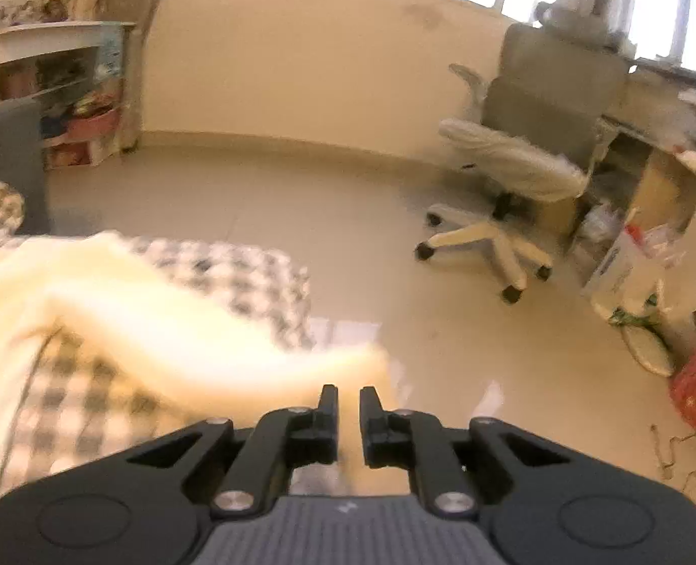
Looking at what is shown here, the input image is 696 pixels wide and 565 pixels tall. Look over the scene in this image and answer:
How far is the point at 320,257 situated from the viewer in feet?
3.95

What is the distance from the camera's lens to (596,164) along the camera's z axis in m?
1.21

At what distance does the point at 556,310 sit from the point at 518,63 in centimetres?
99.3

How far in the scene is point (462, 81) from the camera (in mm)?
1853

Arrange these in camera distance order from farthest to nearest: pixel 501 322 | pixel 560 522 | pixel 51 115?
pixel 51 115 > pixel 501 322 > pixel 560 522

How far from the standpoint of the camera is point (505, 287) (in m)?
1.28

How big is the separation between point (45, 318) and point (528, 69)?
1.62 meters

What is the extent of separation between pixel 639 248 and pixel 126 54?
2501 mm

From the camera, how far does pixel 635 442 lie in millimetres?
741

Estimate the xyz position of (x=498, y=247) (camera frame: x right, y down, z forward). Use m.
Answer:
(0.548, -0.132, 1.287)

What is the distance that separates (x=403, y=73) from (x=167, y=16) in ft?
4.51

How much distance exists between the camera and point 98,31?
1.08 metres

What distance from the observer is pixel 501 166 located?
1.03m

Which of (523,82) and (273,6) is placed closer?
(523,82)

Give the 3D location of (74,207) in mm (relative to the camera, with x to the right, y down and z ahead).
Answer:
(-1121, -326, 1218)

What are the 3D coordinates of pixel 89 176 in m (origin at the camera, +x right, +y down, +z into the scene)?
(-1.265, -0.543, 1.469)

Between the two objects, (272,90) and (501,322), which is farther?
(272,90)

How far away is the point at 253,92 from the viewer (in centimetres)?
182.5

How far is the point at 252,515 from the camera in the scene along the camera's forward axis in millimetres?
55

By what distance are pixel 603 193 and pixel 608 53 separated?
0.68 metres

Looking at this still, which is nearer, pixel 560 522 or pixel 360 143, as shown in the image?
pixel 560 522

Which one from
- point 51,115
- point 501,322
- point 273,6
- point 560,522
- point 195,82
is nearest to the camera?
point 560,522

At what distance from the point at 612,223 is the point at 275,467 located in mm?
1772
